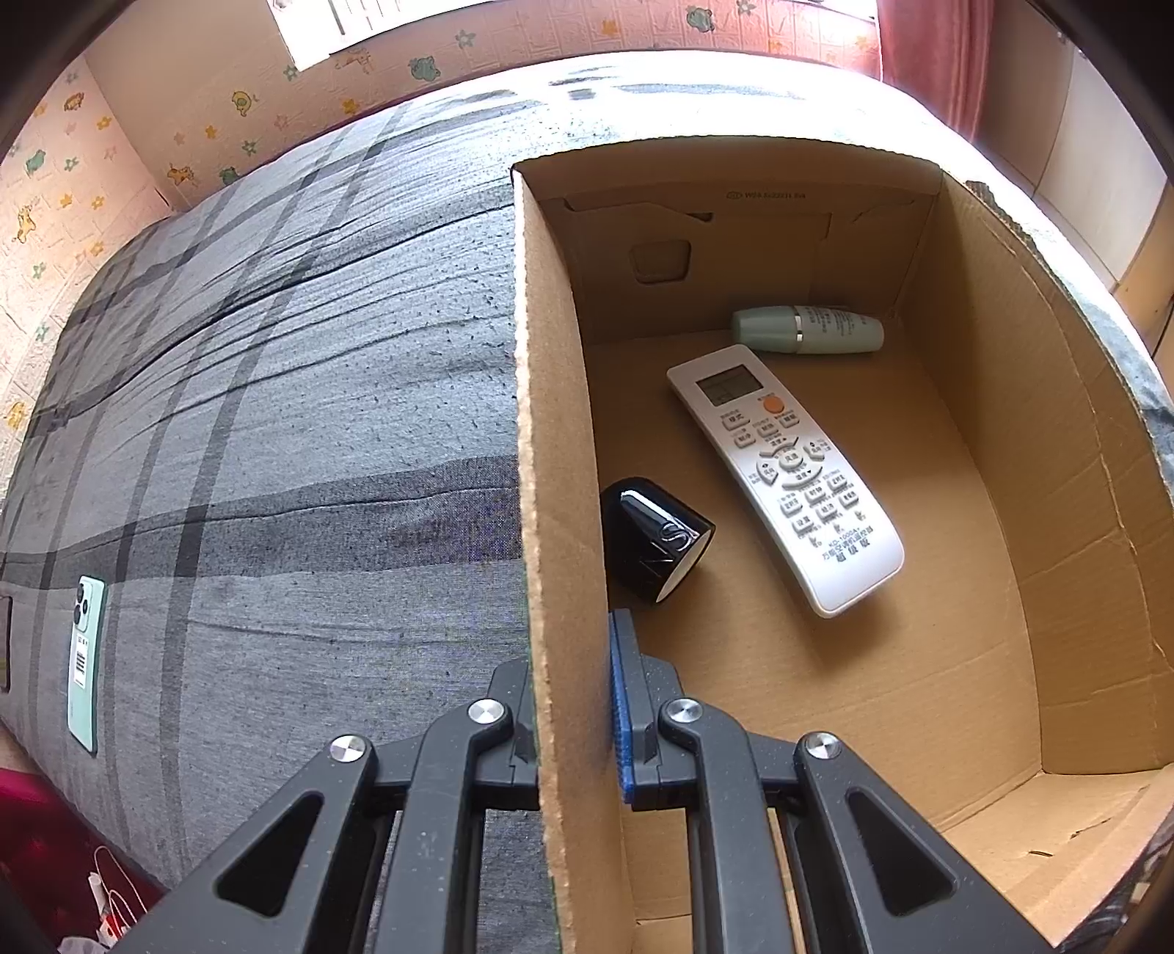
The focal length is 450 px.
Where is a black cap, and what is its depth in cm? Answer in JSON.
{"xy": [654, 540], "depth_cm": 15.5}
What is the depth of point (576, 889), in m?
0.06
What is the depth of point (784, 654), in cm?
15.9
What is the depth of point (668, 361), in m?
0.22
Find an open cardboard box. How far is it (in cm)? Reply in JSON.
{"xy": [547, 441], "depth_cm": 9.4}
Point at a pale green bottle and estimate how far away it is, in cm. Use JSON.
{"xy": [808, 331], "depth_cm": 19.5}
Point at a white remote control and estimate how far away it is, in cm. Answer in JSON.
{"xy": [786, 470], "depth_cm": 16.8}
